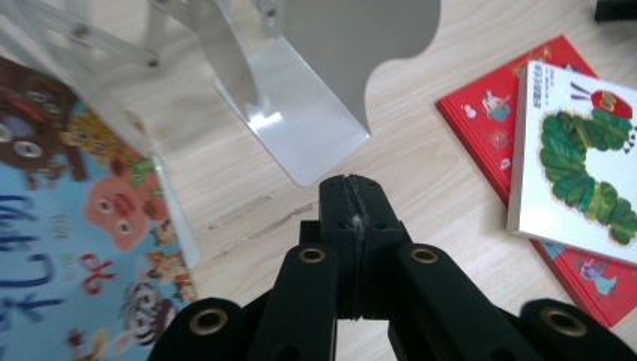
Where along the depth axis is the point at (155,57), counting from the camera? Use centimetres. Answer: 25.5
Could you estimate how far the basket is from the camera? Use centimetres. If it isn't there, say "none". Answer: none
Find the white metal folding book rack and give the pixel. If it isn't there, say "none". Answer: (301,119)
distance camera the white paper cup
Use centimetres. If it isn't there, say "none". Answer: none
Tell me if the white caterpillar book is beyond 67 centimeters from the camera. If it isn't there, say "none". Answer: No
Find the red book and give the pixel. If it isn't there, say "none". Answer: (487,113)
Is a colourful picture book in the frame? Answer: Yes
